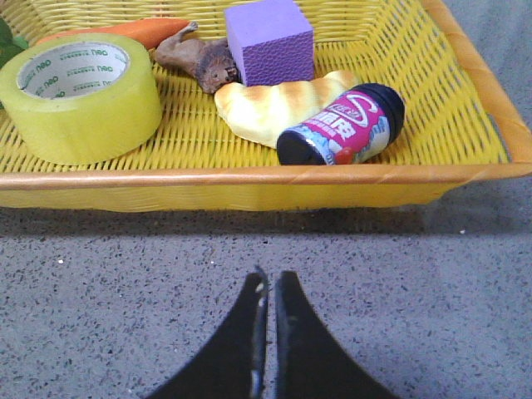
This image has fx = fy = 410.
gripper aim correction toward the tape ... left 12.9 cm / up 3.0 cm
the tape depth along approach from the gripper tips ... 19.3 cm
